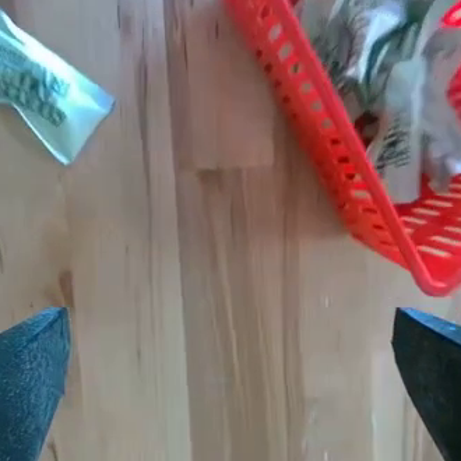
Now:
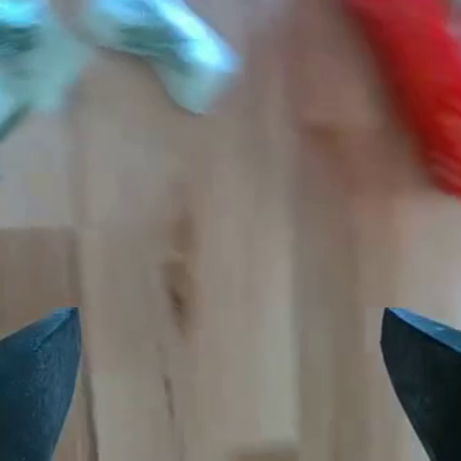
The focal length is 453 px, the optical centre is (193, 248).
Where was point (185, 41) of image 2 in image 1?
[49, 85]
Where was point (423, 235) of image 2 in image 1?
[327, 275]
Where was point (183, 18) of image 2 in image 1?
[45, 60]
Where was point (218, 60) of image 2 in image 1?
[89, 104]
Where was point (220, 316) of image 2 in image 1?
[105, 374]
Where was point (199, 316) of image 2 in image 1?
[82, 376]
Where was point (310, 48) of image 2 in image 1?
[196, 81]
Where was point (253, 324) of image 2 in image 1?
[142, 380]
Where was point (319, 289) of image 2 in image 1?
[213, 340]
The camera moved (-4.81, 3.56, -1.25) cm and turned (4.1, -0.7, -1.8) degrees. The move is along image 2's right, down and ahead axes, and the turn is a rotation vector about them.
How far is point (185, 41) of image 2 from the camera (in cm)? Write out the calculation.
Same point in image 1: (49, 85)
Lens distortion: small
With the camera's turn undone = (49, 85) rotated by (-4.1, 0.7, 1.8) degrees = (63, 117)
Parallax in x = 63 - 185 = -122 px
Pixels from centre = 63 - 193 = -130 px
Depth = (focal length * move right - pixels from centre * move ahead) / parallax = (453 * (-4.81) - (-130) * (-1.25)) / (-122) = (-2178.93 - 162.5) / (-122) = -2341.43 / (-122) = 19.2 cm
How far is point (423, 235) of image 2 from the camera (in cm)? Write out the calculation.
Same point in image 1: (327, 275)
Lens distortion: small
With the camera's turn undone = (327, 275) rotated by (-4.1, 0.7, 1.8) degrees = (333, 312)
Parallax in x = 333 - 423 = -90 px
Pixels from centre = 333 - 193 = 140 px
Depth = (focal length * move right - pixels from centre * move ahead) / parallax = (453 * (-4.81) - 140 * (-1.25)) / (-90) = (-2178.93 - (-175)) / (-90) = -2003.93 / (-90) = 22.3 cm
